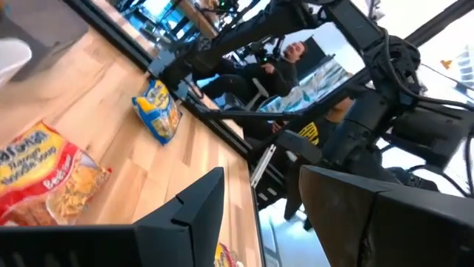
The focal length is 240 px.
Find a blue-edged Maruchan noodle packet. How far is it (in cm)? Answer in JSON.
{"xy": [155, 106], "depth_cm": 49.1}
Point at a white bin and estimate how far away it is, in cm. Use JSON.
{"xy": [15, 51], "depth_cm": 27.0}
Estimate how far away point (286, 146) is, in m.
0.291
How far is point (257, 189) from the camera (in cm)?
91.0
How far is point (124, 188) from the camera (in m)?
0.367
